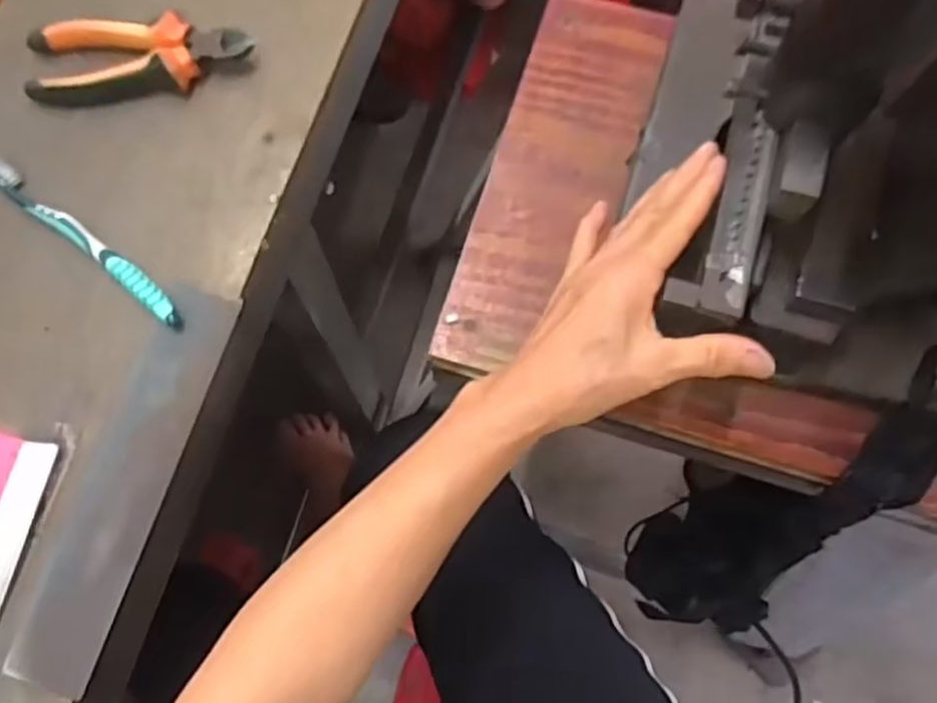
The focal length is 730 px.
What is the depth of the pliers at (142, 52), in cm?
49.3
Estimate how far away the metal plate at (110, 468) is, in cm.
43.7
